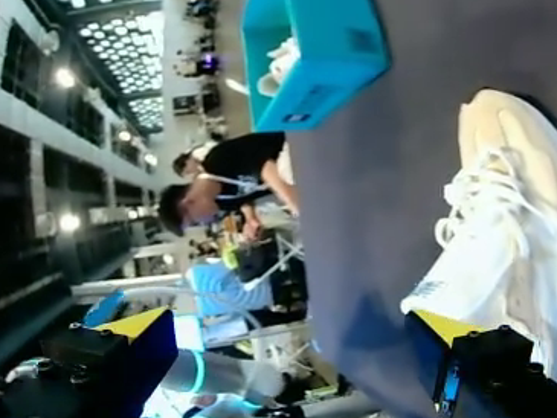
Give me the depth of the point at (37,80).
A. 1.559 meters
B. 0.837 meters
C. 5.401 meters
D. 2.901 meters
C. 5.401 meters
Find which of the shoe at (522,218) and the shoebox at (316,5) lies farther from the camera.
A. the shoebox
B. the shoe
A. the shoebox
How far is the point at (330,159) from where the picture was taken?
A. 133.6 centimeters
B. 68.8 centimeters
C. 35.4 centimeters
B. 68.8 centimeters
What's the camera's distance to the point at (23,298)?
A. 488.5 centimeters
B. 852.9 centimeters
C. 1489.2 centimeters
A. 488.5 centimeters
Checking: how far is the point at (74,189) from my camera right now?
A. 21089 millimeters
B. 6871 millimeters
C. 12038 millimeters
B. 6871 millimeters
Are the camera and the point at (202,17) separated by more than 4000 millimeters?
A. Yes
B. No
A. Yes
